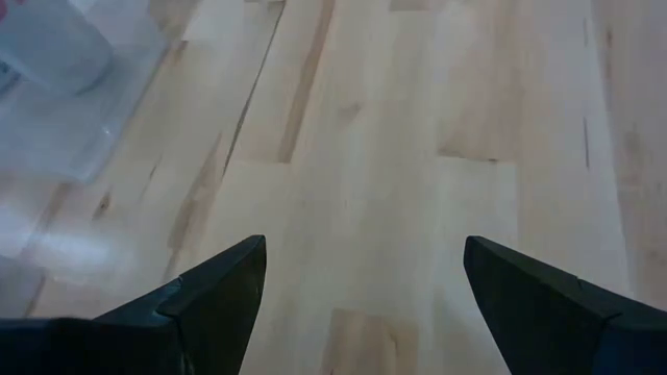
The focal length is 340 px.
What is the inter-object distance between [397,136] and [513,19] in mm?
120

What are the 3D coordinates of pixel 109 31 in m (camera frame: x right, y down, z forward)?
(-0.214, -0.151, 0.315)

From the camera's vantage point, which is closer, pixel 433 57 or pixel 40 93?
pixel 433 57

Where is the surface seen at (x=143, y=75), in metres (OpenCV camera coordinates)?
(-0.161, -0.096, 0.278)

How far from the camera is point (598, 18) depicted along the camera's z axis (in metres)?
0.215

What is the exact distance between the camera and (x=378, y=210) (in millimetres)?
189

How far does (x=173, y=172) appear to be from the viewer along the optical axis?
22.9cm

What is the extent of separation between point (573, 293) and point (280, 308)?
140mm

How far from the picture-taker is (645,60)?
0.642ft

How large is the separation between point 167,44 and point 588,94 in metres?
0.316

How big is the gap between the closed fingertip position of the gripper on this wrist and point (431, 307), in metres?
0.075

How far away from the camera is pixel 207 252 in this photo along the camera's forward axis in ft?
0.652

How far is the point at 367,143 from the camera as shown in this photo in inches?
8.24

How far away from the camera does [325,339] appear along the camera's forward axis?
166 millimetres

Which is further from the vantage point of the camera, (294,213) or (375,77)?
(375,77)

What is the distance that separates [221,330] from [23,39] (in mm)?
286

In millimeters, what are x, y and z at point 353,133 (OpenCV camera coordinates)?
(11, -36, 214)

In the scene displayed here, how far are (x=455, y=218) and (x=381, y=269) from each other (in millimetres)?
48

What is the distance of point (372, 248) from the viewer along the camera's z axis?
0.594ft

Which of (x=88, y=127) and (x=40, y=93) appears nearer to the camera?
(x=88, y=127)

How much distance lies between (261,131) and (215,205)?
58 millimetres

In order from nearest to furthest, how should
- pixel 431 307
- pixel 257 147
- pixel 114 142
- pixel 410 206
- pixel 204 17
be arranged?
1. pixel 431 307
2. pixel 410 206
3. pixel 257 147
4. pixel 114 142
5. pixel 204 17

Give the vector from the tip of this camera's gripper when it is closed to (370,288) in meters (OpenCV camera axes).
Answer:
(0.007, 0.031, 0.063)

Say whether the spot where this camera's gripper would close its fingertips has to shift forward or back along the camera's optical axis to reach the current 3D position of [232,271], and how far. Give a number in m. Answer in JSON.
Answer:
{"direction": "back", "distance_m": 0.031}

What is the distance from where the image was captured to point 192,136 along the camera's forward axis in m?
0.239

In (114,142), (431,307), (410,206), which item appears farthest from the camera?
(114,142)

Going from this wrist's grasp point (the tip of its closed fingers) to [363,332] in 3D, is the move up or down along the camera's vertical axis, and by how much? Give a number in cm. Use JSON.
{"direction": "down", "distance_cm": 5.0}
